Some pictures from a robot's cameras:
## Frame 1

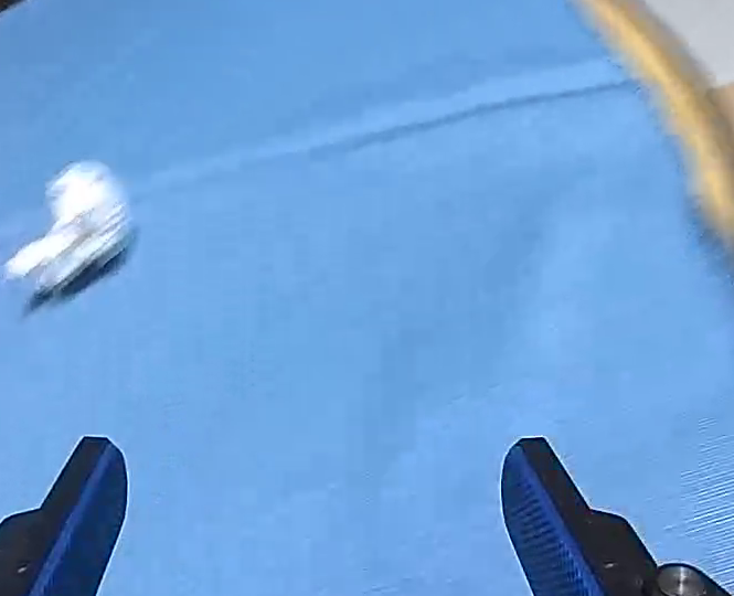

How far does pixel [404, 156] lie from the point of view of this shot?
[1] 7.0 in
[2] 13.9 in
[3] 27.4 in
2
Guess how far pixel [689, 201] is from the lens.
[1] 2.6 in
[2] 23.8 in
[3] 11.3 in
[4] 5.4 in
3
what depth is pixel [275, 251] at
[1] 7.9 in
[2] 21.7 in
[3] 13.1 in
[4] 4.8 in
3
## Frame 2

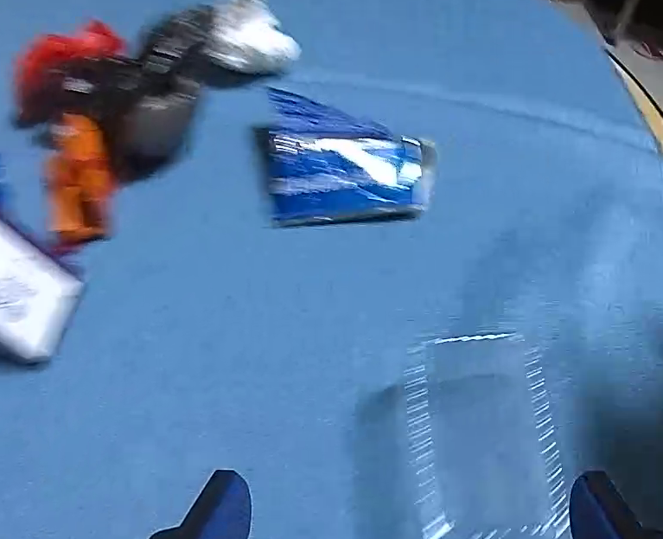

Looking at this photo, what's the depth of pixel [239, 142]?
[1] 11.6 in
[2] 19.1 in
1
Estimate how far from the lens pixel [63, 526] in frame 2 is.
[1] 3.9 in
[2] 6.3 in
2
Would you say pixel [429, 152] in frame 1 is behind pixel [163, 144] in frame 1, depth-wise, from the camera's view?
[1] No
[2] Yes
1
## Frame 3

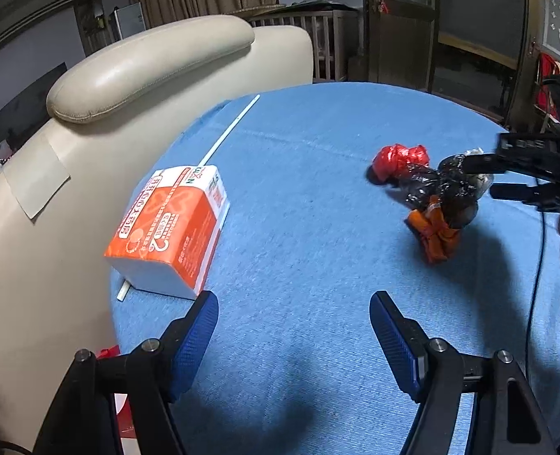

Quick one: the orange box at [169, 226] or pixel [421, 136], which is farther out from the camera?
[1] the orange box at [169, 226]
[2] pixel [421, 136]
2
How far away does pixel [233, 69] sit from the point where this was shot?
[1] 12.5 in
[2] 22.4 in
2
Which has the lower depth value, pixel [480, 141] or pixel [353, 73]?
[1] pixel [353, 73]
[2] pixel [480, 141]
2
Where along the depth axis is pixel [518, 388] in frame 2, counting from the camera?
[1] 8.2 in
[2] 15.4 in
1
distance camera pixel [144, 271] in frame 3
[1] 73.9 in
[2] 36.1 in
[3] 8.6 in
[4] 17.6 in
3
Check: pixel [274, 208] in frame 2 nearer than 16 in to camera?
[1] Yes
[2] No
1
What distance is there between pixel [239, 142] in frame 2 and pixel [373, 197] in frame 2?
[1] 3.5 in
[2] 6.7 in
1
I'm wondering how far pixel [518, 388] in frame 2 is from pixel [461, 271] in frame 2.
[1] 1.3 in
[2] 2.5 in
2
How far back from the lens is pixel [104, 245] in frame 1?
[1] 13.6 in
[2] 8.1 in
1
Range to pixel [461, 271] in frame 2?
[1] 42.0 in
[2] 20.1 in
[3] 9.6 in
3
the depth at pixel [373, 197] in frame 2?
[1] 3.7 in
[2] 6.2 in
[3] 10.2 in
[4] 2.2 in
3
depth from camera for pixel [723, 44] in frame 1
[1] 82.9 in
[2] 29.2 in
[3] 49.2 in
3
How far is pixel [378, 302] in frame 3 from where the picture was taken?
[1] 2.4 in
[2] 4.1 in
2
